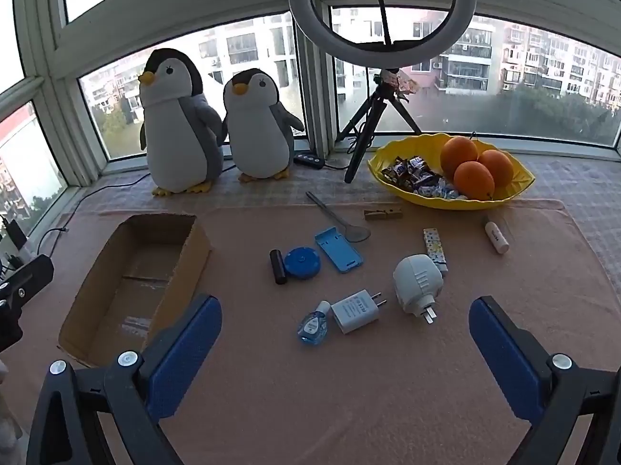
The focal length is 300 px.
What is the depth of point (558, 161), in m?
0.591
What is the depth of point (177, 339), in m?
0.075
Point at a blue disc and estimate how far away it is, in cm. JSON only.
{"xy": [301, 262], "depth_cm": 39.5}
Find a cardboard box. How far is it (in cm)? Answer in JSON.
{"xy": [140, 283], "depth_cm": 37.7}
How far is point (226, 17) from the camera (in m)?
0.443
